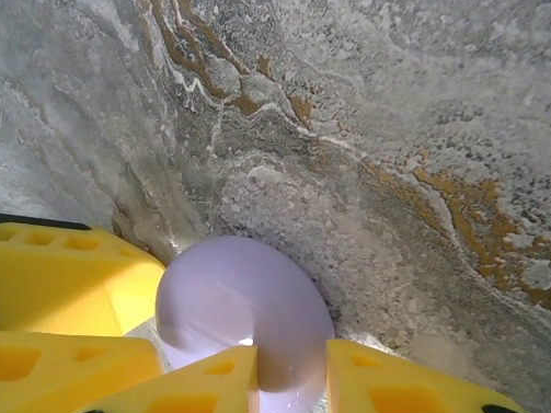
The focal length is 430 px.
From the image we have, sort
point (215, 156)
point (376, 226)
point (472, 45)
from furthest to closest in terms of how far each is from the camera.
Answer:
point (215, 156) → point (376, 226) → point (472, 45)

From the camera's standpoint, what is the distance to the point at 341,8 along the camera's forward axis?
0.260 ft

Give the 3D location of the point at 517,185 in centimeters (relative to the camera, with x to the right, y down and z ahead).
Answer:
(4.1, -0.4, 7.0)

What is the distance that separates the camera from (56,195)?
0.172m

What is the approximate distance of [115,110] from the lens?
0.430 ft

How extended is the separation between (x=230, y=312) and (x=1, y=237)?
0.268 feet

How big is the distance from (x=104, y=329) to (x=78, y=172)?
0.058 meters

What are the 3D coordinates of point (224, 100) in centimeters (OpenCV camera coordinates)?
(-1.2, -2.6, 10.4)

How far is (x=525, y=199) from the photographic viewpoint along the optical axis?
7.0 cm

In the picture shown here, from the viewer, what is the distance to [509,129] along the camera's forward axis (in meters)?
0.068

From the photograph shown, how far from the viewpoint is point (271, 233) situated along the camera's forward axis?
10.8cm

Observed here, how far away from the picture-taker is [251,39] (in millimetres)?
94

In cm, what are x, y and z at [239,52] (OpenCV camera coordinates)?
(-0.8, -3.5, 9.7)

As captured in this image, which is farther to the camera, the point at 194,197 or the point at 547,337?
the point at 194,197

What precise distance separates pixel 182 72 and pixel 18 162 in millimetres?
114

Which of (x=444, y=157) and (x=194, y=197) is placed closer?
(x=444, y=157)

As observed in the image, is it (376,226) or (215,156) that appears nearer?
(376,226)

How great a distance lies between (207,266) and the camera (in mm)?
104

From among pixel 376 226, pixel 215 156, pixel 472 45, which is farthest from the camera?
pixel 215 156

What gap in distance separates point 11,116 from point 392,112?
0.528 ft

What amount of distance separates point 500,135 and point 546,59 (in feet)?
0.043

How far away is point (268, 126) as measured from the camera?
0.098m

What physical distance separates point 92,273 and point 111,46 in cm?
6.6
